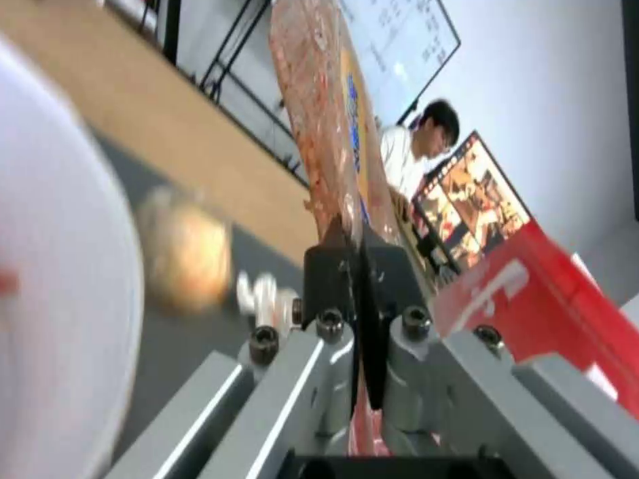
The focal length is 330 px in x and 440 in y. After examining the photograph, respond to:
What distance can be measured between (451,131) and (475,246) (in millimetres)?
803

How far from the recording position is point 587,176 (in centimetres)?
420.1

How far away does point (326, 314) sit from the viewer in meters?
0.095

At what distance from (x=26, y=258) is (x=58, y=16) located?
1.273 ft

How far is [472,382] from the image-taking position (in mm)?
71

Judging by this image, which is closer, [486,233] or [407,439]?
[407,439]

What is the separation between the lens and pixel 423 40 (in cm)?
293.6

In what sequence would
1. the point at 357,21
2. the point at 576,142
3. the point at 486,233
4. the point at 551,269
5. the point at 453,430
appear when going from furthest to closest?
the point at 576,142, the point at 357,21, the point at 486,233, the point at 551,269, the point at 453,430

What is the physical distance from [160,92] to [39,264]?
406 millimetres

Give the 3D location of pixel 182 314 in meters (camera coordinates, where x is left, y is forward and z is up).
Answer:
(0.124, 0.297, -0.051)

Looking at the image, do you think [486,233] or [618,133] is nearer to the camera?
[486,233]

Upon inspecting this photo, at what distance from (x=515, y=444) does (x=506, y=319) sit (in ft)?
0.985

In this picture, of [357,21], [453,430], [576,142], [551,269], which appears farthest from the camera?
[576,142]

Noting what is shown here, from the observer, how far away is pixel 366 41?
281.4cm

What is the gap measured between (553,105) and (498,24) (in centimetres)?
111.6

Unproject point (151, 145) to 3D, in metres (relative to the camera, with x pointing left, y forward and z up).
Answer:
(0.213, 0.416, 0.089)

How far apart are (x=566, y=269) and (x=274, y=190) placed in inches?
18.29

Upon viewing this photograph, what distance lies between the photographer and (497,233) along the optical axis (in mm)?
1456

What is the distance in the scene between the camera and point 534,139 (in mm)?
3813

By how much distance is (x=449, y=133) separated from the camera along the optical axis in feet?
6.731

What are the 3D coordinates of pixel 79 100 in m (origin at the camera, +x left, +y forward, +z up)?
(0.267, 0.366, 0.117)

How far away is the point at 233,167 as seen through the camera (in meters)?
0.554
